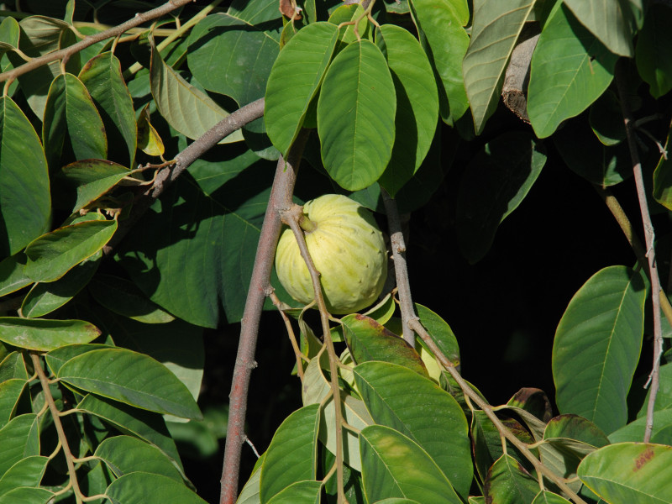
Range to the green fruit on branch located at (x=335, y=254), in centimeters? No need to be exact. 60 centimeters, roughly.
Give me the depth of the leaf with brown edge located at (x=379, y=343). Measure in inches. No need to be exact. Somewhere near 22 inches.
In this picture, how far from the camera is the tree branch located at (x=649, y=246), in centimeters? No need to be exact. The tree branch located at (x=649, y=246) sits about 57 centimeters away.
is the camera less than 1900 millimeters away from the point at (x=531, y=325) yep
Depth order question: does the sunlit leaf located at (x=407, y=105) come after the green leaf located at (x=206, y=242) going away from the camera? nope
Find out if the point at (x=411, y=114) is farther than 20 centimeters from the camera yep
